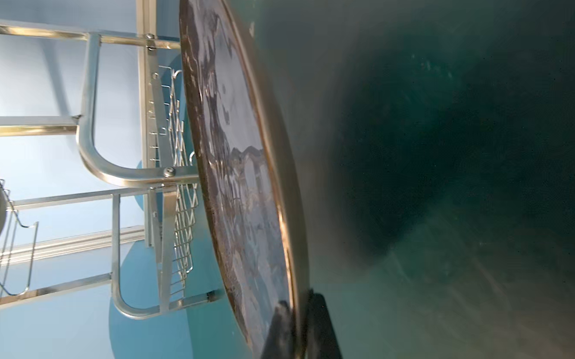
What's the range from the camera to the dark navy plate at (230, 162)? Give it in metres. Approx. 0.15 metres
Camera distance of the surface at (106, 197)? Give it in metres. Approx. 0.57 metres
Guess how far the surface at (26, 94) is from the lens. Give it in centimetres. Approx. 55 centimetres
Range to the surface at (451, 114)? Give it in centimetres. Approx. 11 centimetres
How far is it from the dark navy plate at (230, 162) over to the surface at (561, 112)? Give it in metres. Approx. 0.13 metres
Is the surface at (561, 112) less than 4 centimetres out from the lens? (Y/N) N
